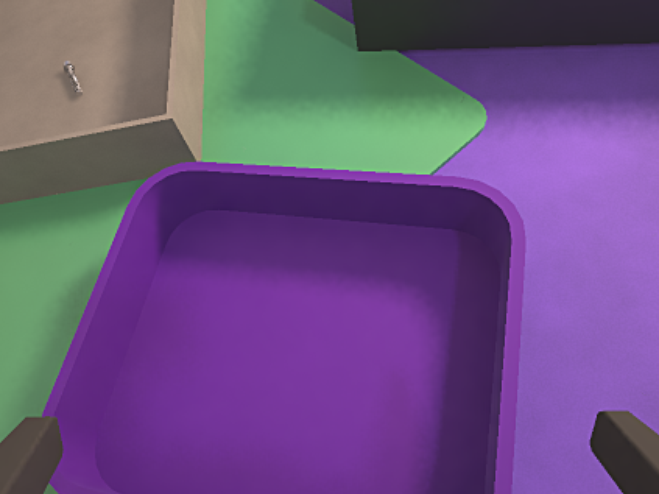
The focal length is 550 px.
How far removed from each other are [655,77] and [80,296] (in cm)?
29.3

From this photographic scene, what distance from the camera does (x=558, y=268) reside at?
0.760 feet

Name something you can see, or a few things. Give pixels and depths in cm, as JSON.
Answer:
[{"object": "bolt", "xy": [72, 77], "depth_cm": 32.4}, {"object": "tray", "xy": [304, 366], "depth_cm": 22.0}]

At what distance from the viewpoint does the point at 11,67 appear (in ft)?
1.137

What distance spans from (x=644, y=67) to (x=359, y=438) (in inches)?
8.76

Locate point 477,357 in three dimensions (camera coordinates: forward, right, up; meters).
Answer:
(0.212, 0.057, -0.043)

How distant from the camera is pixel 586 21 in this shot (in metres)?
0.274

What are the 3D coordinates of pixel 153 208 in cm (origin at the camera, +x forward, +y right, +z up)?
(24.5, -8.0, 1.7)

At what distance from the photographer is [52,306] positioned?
0.841 feet

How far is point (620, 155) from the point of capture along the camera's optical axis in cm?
25.4

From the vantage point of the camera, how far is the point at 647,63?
0.278m

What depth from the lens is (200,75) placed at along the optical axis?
1.020ft

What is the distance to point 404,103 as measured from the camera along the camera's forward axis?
0.285m
